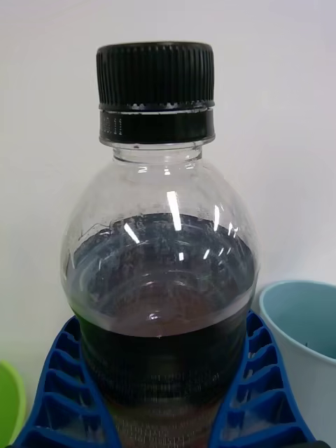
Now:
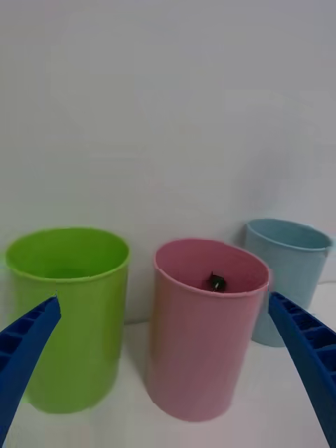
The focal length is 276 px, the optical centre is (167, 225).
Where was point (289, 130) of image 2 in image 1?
[318, 147]
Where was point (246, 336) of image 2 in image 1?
out of view
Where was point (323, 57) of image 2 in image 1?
out of view
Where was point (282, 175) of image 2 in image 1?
[310, 216]
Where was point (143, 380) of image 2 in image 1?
out of view
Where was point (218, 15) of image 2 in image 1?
out of view
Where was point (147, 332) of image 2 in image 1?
out of view
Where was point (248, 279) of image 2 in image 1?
out of view
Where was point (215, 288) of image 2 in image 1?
out of view
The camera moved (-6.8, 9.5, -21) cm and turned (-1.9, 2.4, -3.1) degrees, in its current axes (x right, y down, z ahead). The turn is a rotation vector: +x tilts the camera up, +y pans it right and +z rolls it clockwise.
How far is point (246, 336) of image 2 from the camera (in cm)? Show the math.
Match in image 1: out of view, so can't triangulate
Depth by eye ≈ 36.7 cm
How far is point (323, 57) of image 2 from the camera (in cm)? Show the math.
Match in image 1: out of view, so can't triangulate
Depth by eye ≈ 53.7 cm
